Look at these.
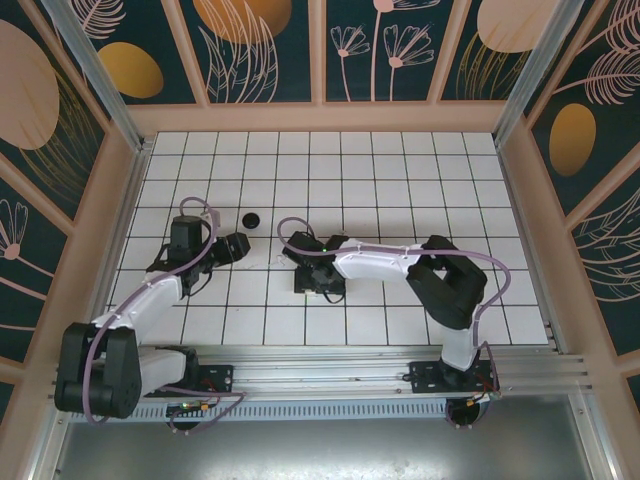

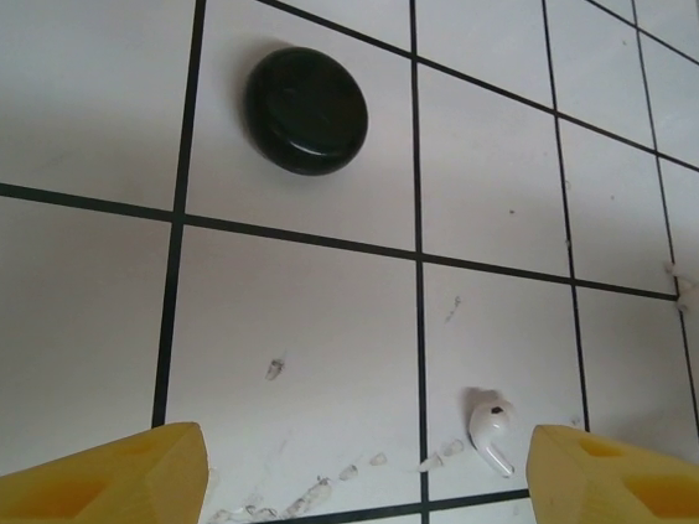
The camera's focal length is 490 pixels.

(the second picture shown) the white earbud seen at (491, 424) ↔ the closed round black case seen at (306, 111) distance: 146 mm
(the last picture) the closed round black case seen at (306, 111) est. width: 49 mm
